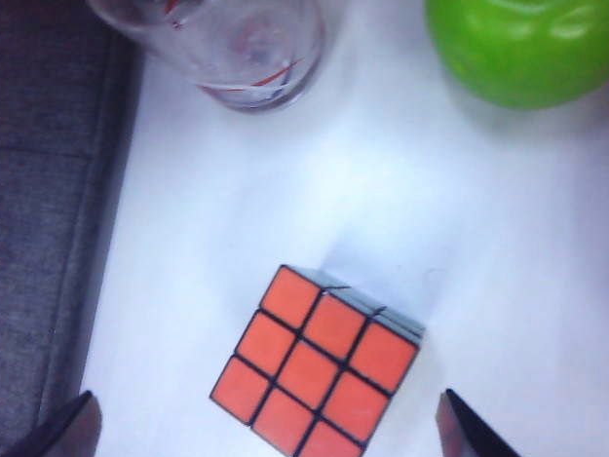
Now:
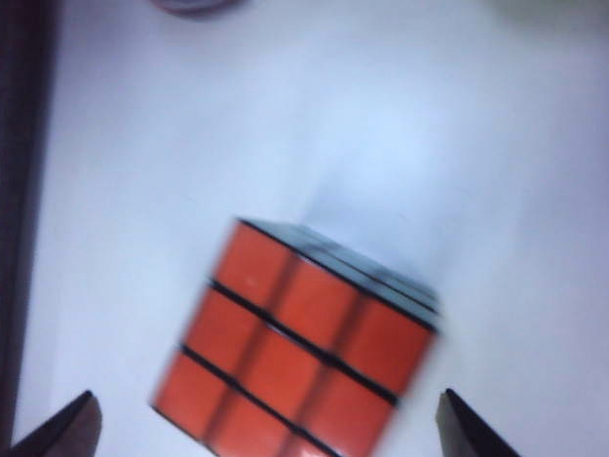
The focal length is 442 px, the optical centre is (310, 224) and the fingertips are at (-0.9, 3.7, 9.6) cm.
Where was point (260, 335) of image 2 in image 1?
[293, 347]
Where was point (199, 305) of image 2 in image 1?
[249, 324]
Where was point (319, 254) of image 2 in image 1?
[337, 292]
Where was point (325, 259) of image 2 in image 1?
[342, 296]
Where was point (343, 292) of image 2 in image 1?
[355, 319]
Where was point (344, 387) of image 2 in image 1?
[353, 386]
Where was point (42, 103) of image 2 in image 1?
[119, 169]
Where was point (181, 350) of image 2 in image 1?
[234, 356]
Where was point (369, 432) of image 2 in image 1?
[371, 419]
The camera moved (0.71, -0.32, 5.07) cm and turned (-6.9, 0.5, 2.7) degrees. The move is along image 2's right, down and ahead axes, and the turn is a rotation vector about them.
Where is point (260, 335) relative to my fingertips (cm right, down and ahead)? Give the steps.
In image 1: (293, 347)
Lens distortion: small
Corrected for the turn = (293, 347) rotated by (6.9, -0.5, -2.7) degrees = (294, 292)
Parallax in y = 292 − 335 = -43 px
Pixels from centre = 292 − 224 = 68 px
Depth = (focal length × move down − pixels from centre × move ahead) / parallax = (442 × (-0.32) − 68 × 5.07) / (-43) = (-141.44 − 344.76) / (-43) = -486.2 / (-43) = 11.3 cm
Right of the camera = (x − centre x) × depth / focal length = (260 − 310) × 11.3 / 442 = -1.3 cm
Down from the camera = (y − centre y) × depth / focal length = (335 − 224) × 11.3 / 442 = 2.8 cm
From the fingertips = (right, down, depth) − fingertips = (-1.3, 2.8, 11.3) − (-0.9, 3.7, 9.6) = (-0.4, -0.9, 1.7) cm
Is that point where the fingertips would close? no
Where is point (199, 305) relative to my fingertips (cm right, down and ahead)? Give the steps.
In image 1: (249, 324)
Lens distortion: small
Corrected for the turn = (249, 324) rotated by (6.9, -0.5, -2.7) degrees = (250, 272)
Parallax in x = 250 − 199 = 51 px
Pixels from centre = 250 − 310 = -60 px
Depth = (focal length × move right − pixels from centre × move ahead) / parallax = (442 × 0.71 − (-60) × 5.07) / 51 = (313.82 − (-304.2)) / 51 = 618.02 / 51 = 12.1 cm
Right of the camera = (x − centre x) × depth / focal length = (199 − 310) × 12.1 / 442 = -3.0 cm
Down from the camera = (y − centre y) × depth / focal length = (305 − 224) × 12.1 / 442 = 2.2 cm
From the fingertips = (right, down, depth) − fingertips = (-3.0, 2.2, 12.1) − (-0.9, 3.7, 9.6) = (-2.1, -1.5, 2.5) cm
Is that point where the fingertips would close? no
